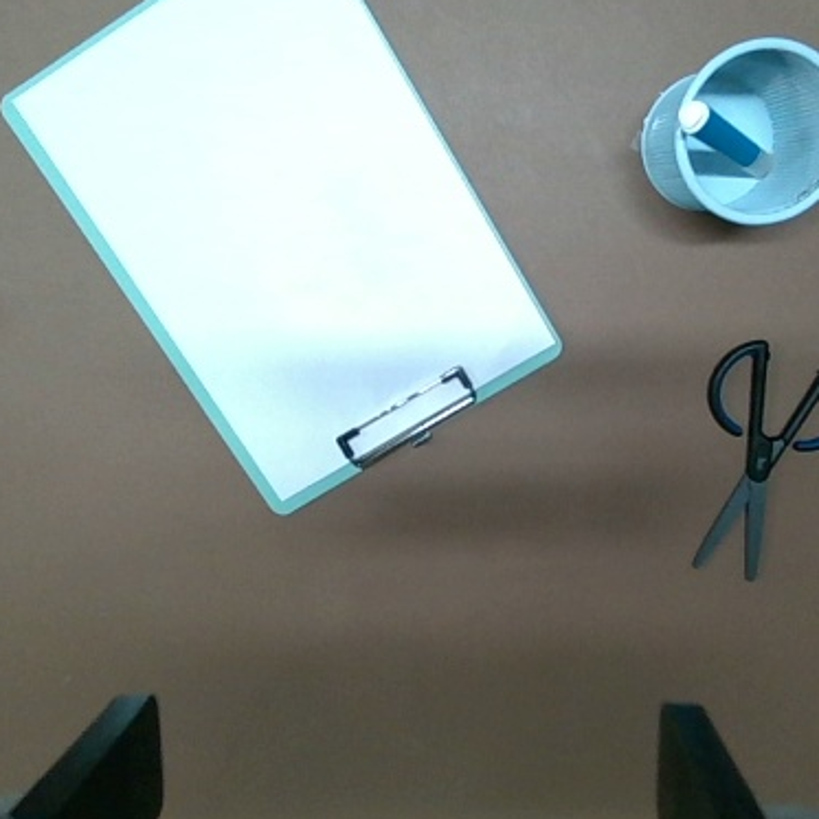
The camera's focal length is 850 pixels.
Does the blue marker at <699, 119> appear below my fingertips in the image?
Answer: no
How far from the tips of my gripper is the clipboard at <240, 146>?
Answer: 0.439 meters
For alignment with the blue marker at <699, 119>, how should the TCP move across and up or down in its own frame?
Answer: 0.124 meters to the right / 0.173 meters up
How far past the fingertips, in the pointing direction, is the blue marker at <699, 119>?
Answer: 0.270 meters
